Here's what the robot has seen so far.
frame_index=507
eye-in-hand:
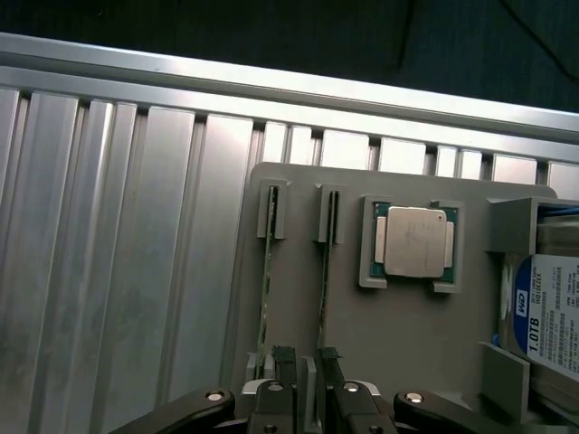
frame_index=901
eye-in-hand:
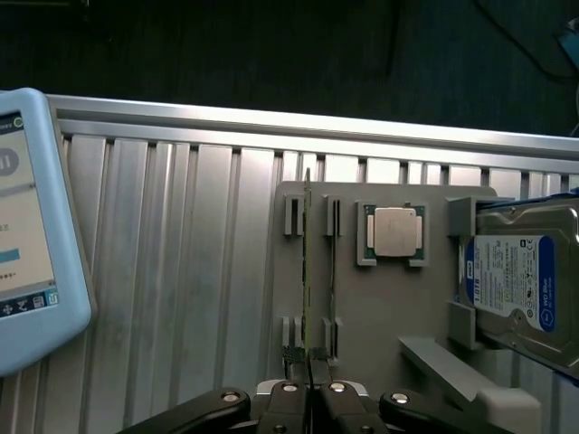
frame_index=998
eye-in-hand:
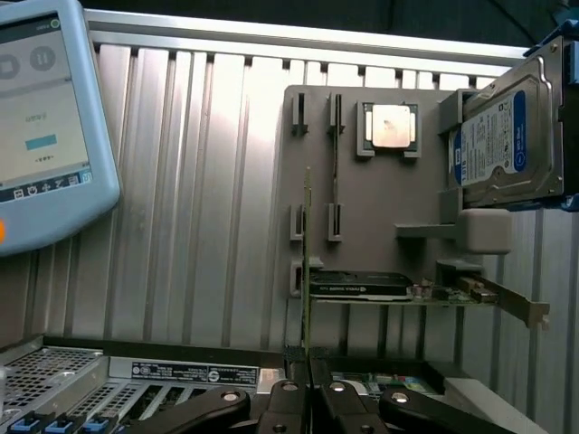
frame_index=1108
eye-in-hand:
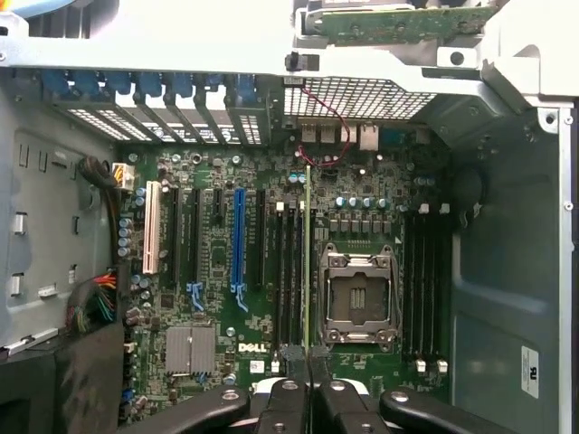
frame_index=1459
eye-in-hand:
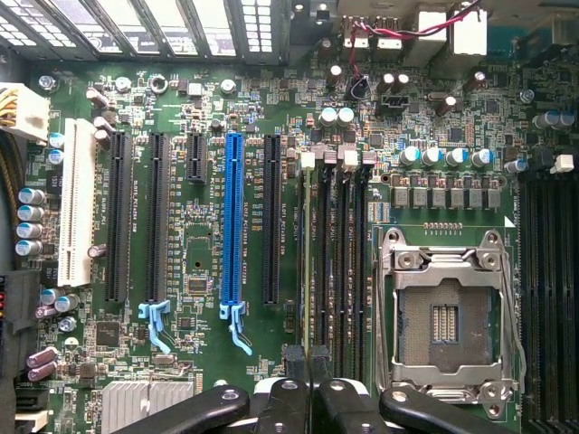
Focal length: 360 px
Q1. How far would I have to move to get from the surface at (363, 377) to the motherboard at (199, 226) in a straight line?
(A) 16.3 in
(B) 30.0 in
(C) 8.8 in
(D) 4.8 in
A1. D

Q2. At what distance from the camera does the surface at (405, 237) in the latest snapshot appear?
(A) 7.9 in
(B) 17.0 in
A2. A

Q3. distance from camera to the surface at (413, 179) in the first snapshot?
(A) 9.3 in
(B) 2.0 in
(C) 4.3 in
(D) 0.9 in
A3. A

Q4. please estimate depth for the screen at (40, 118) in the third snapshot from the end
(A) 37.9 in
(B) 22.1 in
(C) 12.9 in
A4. C

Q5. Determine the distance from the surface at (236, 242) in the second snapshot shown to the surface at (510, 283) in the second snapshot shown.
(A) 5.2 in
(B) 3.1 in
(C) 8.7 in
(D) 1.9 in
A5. C

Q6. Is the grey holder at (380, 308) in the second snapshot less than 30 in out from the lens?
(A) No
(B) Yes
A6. B

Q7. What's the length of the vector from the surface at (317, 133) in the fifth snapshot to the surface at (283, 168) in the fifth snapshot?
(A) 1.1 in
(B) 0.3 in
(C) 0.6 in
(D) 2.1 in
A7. A

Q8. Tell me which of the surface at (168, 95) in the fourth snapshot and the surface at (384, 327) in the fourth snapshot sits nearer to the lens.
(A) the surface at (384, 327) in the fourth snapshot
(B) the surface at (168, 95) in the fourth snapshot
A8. B

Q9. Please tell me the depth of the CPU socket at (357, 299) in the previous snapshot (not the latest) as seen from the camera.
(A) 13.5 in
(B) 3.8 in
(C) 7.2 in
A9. A

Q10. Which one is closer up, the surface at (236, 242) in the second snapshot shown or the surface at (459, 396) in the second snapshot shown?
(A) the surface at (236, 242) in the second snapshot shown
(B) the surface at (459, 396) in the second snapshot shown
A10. B

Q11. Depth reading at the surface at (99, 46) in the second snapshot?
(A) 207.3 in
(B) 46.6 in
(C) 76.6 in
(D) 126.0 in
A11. B

